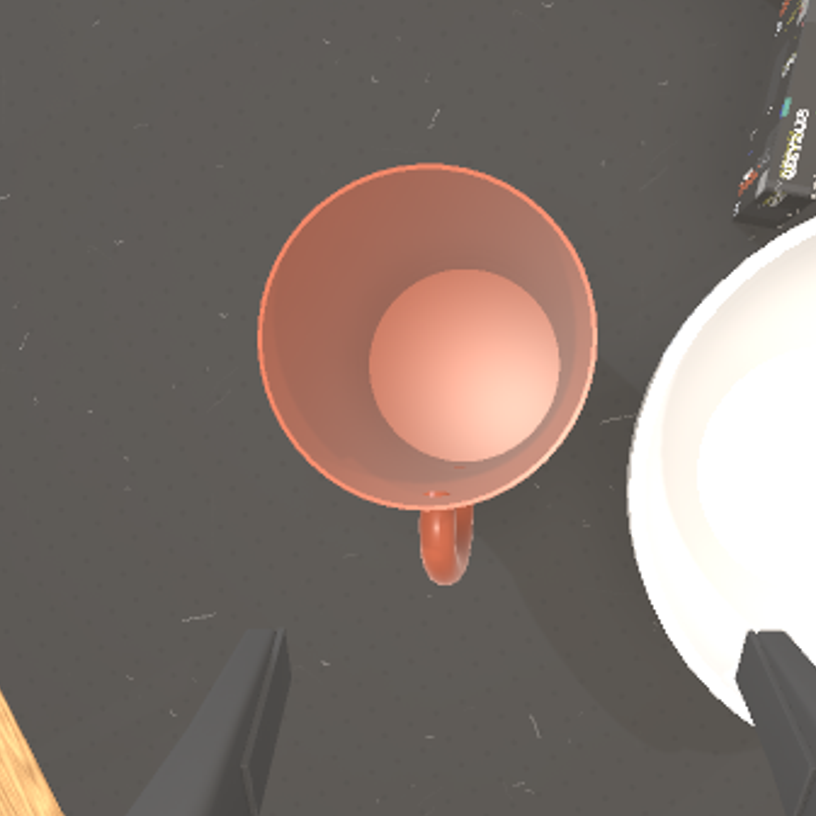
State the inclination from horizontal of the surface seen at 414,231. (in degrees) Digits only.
87

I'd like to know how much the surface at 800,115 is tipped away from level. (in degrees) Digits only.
0

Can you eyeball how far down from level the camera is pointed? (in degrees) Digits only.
81

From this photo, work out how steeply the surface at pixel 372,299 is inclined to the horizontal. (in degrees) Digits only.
87

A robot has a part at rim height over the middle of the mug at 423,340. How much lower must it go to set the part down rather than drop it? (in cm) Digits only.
10.9

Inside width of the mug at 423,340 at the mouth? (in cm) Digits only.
8.3

